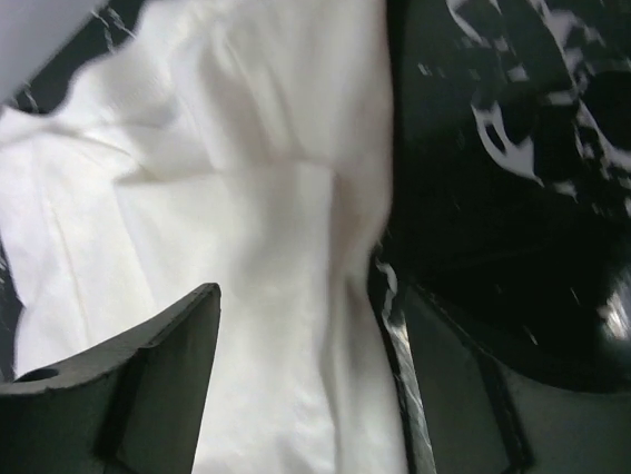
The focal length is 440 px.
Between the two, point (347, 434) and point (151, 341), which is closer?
point (151, 341)

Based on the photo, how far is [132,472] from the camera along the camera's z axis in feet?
0.259

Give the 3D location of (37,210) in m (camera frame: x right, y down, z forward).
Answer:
(-0.159, -0.015, 0.248)

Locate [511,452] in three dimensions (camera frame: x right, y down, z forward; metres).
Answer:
(0.032, 0.035, 0.070)

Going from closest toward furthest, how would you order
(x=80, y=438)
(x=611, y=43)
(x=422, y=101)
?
(x=80, y=438) → (x=611, y=43) → (x=422, y=101)

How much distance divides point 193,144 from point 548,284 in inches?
5.44

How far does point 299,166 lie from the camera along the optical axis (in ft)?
0.511

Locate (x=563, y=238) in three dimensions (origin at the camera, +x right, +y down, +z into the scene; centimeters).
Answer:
(7.4, 0.1, 13.0)

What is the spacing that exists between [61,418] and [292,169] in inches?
4.47

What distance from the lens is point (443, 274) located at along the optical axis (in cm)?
15.0

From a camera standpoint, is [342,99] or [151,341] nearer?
[151,341]

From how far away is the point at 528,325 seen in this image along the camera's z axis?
5.45 inches

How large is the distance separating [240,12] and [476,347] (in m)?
0.130

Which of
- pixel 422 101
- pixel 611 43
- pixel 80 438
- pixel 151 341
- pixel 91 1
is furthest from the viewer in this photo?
pixel 91 1

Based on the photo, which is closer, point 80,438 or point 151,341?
point 80,438

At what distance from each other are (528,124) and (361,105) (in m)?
0.052

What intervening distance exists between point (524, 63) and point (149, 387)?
13.1 cm

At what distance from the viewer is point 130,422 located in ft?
0.257

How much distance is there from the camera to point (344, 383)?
161 mm

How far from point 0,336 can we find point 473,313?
1.108 ft

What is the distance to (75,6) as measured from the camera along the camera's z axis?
210 millimetres

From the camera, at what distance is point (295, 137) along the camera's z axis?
0.155 m

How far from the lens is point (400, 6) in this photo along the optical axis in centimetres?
14.2
